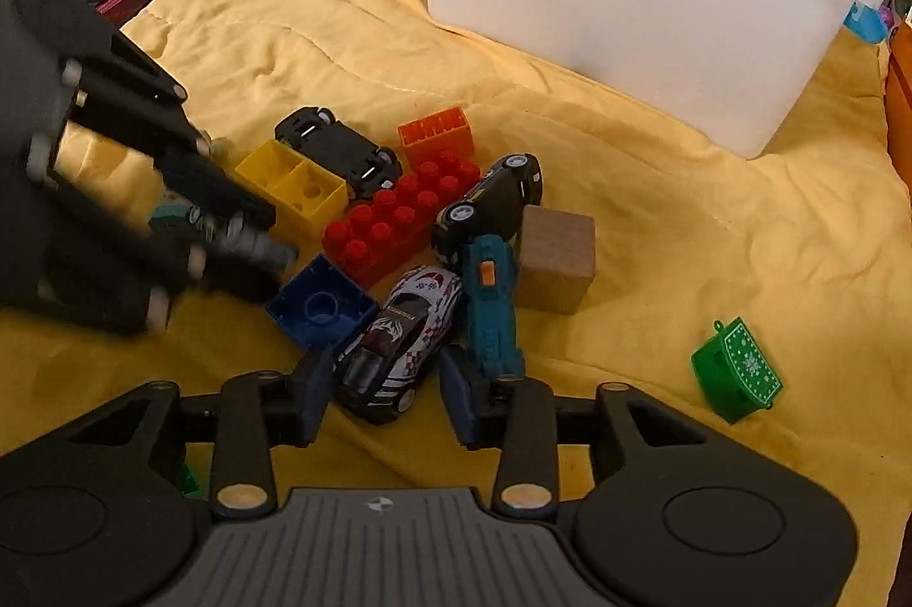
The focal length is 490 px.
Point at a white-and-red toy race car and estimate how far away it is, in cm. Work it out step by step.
Location: (403, 326)
Edge pixels: (357, 416), (437, 266)
Apparent size = √((437 − 357)² + (416 − 266)²) = 170 px
Physical size ≈ 6.3 cm
Distance = focal length × physical size / apparent size = 490 × 6.3 / 170 = 18.2 cm
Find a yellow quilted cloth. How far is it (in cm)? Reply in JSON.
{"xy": [621, 197], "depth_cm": 21.3}
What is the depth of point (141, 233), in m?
0.131
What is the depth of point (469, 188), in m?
0.203
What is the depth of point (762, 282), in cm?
17.9
